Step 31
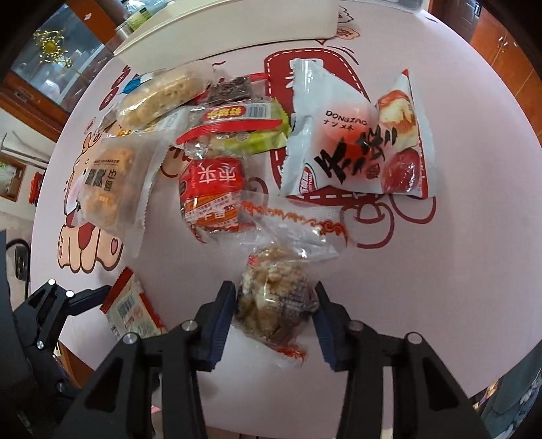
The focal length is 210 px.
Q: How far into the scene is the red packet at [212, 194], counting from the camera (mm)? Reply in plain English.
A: The camera is separated from the red packet at [212, 194] by 118 millimetres.
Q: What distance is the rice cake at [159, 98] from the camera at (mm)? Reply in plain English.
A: The estimated depth of the rice cake at [159, 98] from the camera is 135 millimetres.
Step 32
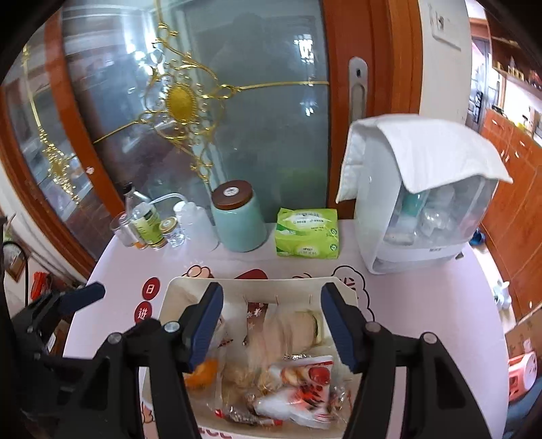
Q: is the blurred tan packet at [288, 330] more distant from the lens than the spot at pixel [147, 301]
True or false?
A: False.
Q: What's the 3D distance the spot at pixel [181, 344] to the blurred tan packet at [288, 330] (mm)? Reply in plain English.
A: Going straight from the spot at pixel [181, 344] to the blurred tan packet at [288, 330] covers 275 millimetres.
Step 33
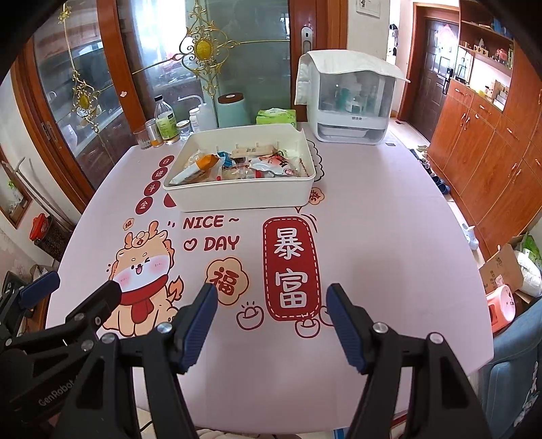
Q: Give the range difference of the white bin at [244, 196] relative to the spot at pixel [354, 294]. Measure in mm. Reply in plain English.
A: The white bin at [244, 196] is farther from the camera than the spot at pixel [354, 294] by 84 millimetres.
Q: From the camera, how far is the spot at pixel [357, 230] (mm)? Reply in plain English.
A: From where the picture was taken, the spot at pixel [357, 230] is about 391 millimetres away.
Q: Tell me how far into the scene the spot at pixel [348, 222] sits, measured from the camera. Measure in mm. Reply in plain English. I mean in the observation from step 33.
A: By my estimate, the spot at pixel [348, 222] is 402 millimetres from the camera.
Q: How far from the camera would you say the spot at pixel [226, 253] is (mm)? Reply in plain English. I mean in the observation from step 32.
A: By my estimate, the spot at pixel [226, 253] is 470 millimetres from the camera.
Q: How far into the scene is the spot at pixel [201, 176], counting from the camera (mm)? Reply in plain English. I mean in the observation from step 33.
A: The spot at pixel [201, 176] has a depth from the camera of 418 millimetres.
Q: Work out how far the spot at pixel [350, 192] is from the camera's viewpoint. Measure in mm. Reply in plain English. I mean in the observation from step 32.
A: Seen from the camera, the spot at pixel [350, 192] lies at a depth of 393 millimetres.
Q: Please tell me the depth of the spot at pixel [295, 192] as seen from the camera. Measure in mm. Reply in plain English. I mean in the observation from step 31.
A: Measured from the camera, the spot at pixel [295, 192] is 133 millimetres away.
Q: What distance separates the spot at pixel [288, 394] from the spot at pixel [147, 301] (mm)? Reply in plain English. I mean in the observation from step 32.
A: The distance of the spot at pixel [288, 394] from the spot at pixel [147, 301] is about 369 millimetres.
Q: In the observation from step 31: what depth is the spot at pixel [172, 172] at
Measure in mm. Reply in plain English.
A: The range from the camera to the spot at pixel [172, 172] is 163 millimetres.
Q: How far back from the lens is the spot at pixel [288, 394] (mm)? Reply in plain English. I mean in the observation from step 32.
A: The range from the camera to the spot at pixel [288, 394] is 194 millimetres.
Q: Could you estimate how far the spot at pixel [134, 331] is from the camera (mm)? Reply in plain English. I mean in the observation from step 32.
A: Measured from the camera, the spot at pixel [134, 331] is 96 millimetres away.
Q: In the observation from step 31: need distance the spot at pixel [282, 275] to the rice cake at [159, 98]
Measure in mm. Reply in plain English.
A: The straight-line distance between the spot at pixel [282, 275] and the rice cake at [159, 98] is 179 millimetres.
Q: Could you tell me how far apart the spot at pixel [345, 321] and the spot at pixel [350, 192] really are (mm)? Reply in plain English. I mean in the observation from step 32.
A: Between the spot at pixel [345, 321] and the spot at pixel [350, 192], the distance is 360 millimetres.
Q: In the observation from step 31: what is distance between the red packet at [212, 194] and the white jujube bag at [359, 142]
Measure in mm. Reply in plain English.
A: Measured point to point, the red packet at [212, 194] and the white jujube bag at [359, 142] are 87 millimetres apart.
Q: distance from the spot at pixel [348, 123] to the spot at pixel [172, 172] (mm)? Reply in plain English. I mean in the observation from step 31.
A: A string stretched from the spot at pixel [348, 123] to the spot at pixel [172, 172] would measure 145 millimetres.
